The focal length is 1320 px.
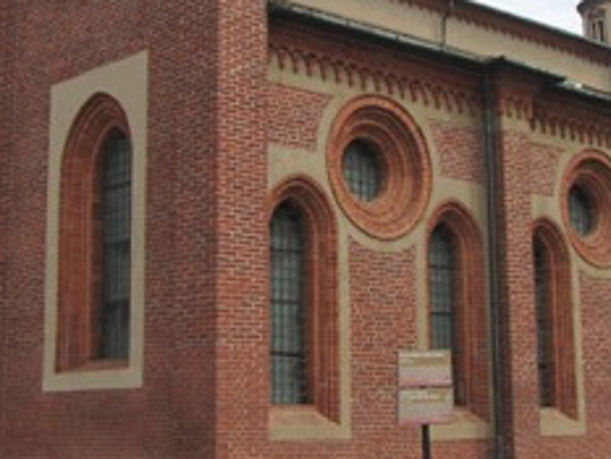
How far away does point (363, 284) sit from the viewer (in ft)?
59.3

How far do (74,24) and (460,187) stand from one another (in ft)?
20.0

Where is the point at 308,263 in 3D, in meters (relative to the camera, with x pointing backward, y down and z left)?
(-17.78, 0.45, -0.04)

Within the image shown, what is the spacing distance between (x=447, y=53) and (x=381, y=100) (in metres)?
1.35

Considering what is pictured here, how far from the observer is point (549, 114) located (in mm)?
21412

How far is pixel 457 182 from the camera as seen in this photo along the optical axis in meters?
19.6

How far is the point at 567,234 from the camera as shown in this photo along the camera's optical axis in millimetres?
21311

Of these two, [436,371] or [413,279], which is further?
[413,279]

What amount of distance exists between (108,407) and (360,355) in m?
3.36

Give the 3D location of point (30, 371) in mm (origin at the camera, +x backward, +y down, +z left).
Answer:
(-18469, 1919, 3751)

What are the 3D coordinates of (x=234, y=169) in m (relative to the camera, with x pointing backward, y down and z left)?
(-15.68, -0.72, 0.83)

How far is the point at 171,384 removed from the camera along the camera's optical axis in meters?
15.8

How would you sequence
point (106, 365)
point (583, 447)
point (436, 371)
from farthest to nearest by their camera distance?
point (583, 447) → point (106, 365) → point (436, 371)

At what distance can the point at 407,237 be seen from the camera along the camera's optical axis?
18.7 meters

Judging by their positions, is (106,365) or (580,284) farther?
(580,284)

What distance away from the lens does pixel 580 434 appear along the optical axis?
2065 cm

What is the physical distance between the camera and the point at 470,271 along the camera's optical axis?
64.4 ft

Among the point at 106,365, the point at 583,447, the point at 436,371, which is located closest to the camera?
the point at 436,371

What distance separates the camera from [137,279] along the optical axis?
54.7ft

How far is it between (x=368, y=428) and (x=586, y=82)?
13239 mm

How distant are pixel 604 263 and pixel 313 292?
661 centimetres

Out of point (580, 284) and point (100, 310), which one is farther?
point (580, 284)

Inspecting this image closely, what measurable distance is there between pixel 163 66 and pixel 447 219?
5.23m
